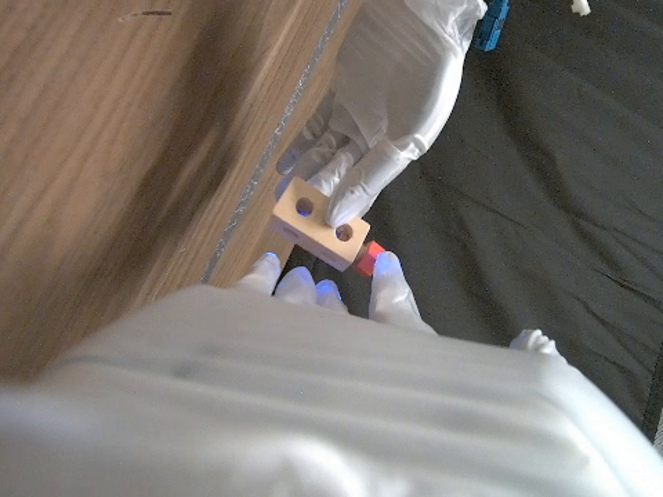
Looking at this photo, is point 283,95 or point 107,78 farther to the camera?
point 283,95

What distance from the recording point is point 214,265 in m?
0.394

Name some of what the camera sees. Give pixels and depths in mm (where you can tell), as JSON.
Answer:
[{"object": "block", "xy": [322, 222], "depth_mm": 212}, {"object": "red screw", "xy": [370, 258]}]

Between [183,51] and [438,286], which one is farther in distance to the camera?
[438,286]

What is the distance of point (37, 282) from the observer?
21.7cm

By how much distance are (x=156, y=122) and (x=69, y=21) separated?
7.1 cm

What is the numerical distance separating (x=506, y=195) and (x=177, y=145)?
0.631 m

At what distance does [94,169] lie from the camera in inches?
8.64

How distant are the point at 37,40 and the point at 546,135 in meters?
0.810

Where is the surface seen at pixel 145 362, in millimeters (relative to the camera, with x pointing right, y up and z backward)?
(-37, -22, -68)

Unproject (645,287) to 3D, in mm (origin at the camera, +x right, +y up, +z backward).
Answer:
(680, -78, -571)

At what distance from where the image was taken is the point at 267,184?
1.423 feet

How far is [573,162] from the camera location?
0.634 metres

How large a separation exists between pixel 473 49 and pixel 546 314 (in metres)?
0.591

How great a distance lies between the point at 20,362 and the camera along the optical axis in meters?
0.227

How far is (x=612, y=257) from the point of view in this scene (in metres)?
0.590

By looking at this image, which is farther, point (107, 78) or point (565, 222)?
point (565, 222)

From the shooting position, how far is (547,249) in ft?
1.990
